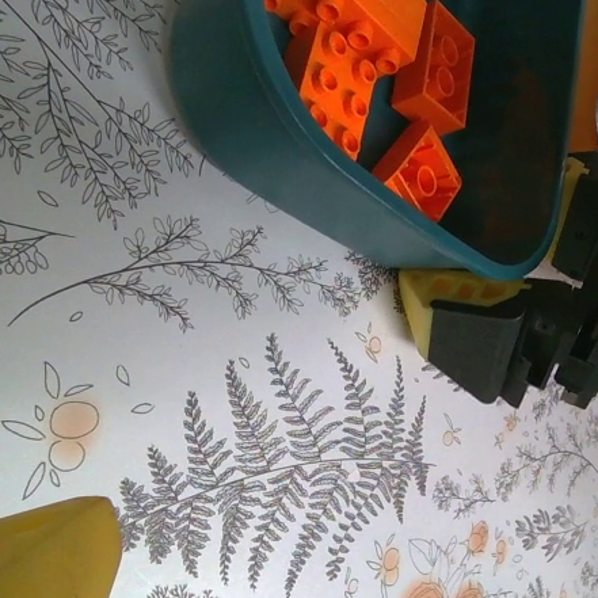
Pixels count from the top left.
Q1. need the TCP aimed at the dark teal bin @ x=247, y=118, camera frame up or down?
A1. The answer is up.

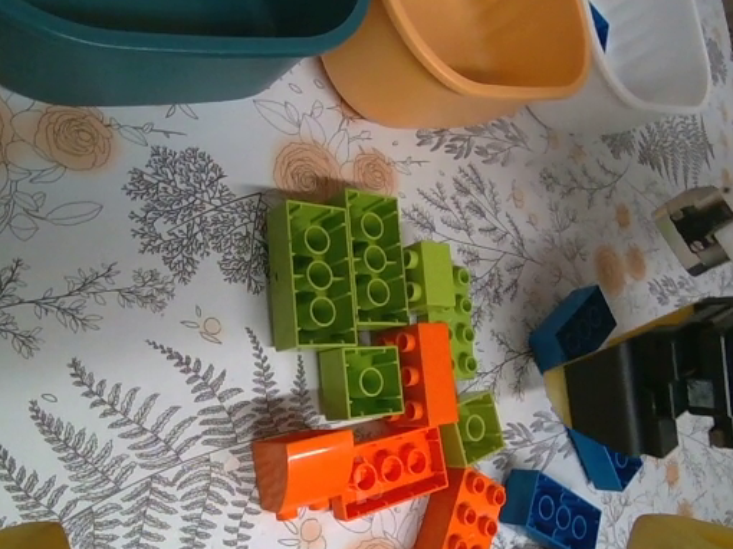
Q2. need the TCP aimed at the teal bin @ x=69, y=49, camera frame up or down?
A2. The answer is up.

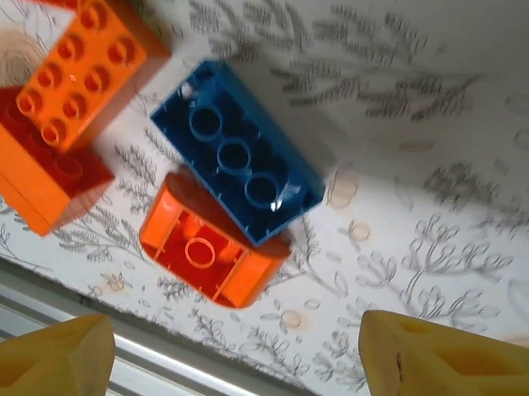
Q3. need the TCP aimed at the dark blue lego @ x=227, y=138, camera frame up or down?
A3. The answer is up.

